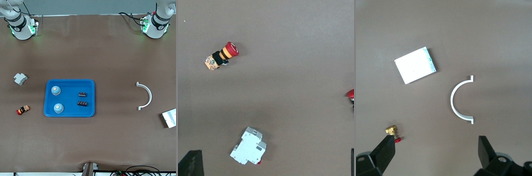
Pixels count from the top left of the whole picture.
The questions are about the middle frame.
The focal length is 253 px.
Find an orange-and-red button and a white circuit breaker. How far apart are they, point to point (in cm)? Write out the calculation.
Orange-and-red button: at (222, 57), depth: about 59.6 cm
White circuit breaker: at (249, 145), depth: about 60.5 cm
Difference in the image plane: about 22.2 cm
Depth difference = 60.5 - 59.6 = 0.9 cm
Distance = sqrt(difference in the image plane^2 + depth difference^2) = sqrt(22.2^2 + 0.9^2) = 22.2 cm
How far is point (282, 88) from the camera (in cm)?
63.0
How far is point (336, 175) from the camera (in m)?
0.649
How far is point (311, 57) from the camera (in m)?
0.625
